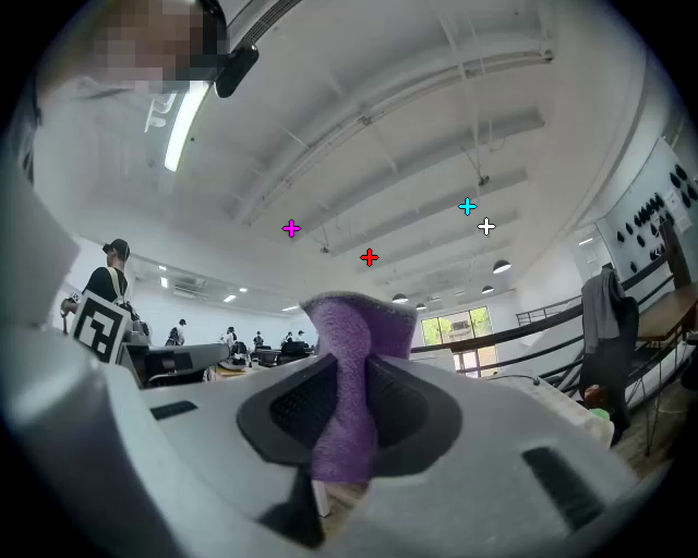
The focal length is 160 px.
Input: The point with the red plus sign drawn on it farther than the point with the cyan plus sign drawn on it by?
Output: 2.19 m.
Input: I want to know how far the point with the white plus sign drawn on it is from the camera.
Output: 3.90 m.
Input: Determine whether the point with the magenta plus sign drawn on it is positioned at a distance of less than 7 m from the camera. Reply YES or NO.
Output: YES.
